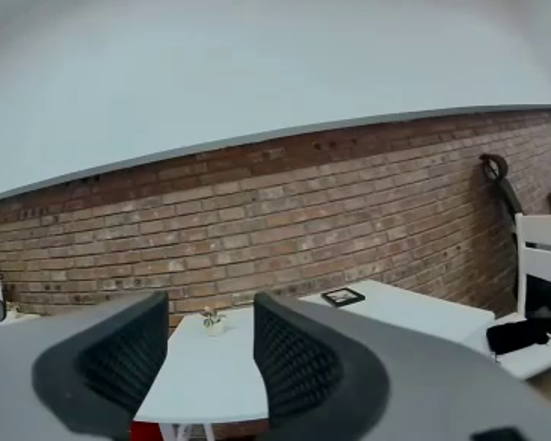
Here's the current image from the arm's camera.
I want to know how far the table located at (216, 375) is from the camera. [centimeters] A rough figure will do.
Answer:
approximately 46 cm
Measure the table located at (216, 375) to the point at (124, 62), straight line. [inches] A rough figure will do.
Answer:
approximately 51 in
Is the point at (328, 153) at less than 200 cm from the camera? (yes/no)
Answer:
yes
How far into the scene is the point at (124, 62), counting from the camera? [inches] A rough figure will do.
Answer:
approximately 30 in
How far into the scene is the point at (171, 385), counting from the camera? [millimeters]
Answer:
approximately 408 mm
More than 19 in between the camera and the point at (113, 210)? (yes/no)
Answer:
yes
